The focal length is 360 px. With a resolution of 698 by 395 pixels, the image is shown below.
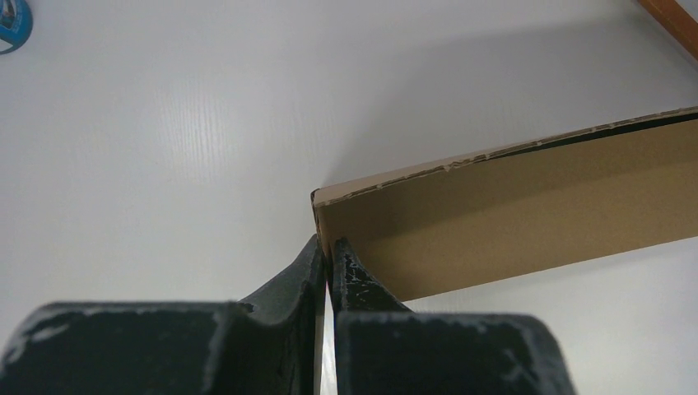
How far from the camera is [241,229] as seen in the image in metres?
0.34

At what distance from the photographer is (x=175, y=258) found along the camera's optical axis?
33.8cm

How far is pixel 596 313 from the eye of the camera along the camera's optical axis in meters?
0.36

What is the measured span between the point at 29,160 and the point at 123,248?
121 mm

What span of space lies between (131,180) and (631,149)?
1.303ft

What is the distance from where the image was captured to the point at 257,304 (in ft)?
0.26

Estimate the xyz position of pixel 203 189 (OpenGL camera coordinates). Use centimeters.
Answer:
(-13.8, 1.0, -34.0)

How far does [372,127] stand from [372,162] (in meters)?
0.03

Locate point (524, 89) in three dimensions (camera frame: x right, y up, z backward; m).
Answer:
(0.180, 0.112, -0.359)

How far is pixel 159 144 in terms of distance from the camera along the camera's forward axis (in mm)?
338

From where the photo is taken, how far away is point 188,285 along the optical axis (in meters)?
0.34

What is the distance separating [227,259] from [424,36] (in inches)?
11.52

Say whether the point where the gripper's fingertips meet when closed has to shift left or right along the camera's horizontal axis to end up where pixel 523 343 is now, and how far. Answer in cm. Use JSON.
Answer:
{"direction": "right", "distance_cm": 2.2}

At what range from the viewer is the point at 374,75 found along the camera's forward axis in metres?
0.35

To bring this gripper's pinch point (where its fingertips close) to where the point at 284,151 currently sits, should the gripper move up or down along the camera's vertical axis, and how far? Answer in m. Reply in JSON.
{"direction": "up", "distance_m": 0.065}

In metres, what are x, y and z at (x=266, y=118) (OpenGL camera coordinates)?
(-0.079, 0.078, -0.344)

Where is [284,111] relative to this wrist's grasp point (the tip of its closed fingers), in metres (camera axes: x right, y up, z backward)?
(-0.056, 0.103, -0.196)

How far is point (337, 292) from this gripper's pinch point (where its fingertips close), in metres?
0.06

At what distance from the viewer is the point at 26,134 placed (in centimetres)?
33.2

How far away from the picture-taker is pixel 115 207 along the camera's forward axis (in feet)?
1.10

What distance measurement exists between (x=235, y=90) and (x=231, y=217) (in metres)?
0.12

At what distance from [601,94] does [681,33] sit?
0.327ft
